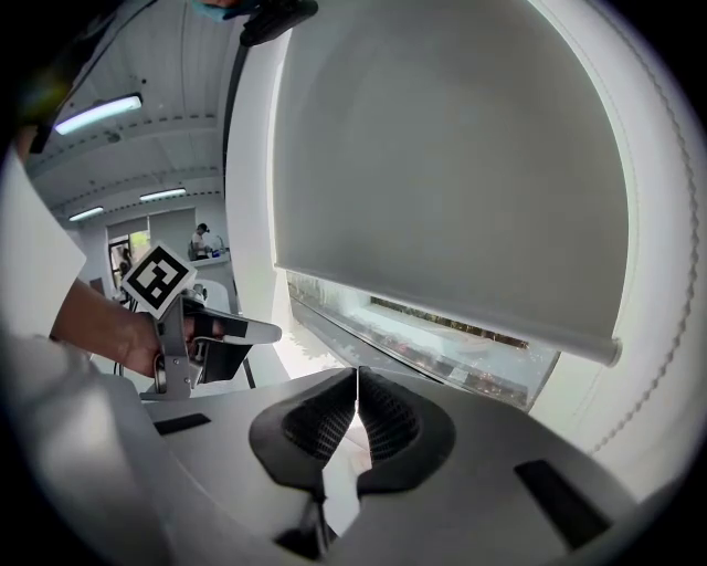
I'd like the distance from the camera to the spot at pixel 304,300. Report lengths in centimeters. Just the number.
103.6

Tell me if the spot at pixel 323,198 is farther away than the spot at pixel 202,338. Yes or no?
Yes

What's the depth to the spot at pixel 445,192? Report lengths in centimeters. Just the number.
14.0

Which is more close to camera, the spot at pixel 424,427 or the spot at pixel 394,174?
spot at pixel 424,427

